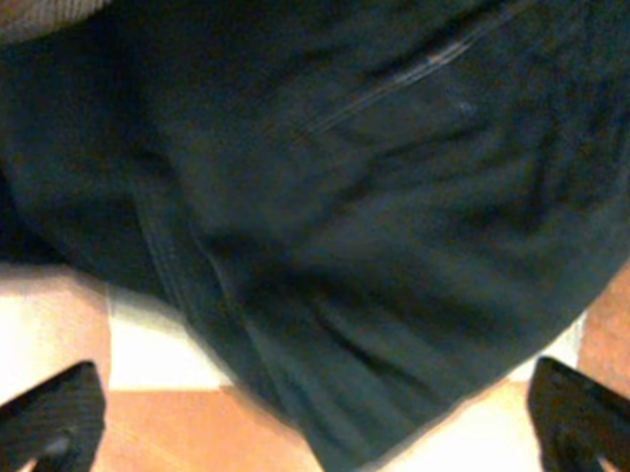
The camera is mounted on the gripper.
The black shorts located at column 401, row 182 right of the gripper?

yep

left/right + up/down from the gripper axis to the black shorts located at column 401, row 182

right: 5.0 centimetres, then down: 2.6 centimetres

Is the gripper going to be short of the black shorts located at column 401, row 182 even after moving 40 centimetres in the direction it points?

nope

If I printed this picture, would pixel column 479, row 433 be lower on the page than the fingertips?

yep

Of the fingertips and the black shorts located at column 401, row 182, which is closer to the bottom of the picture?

the fingertips

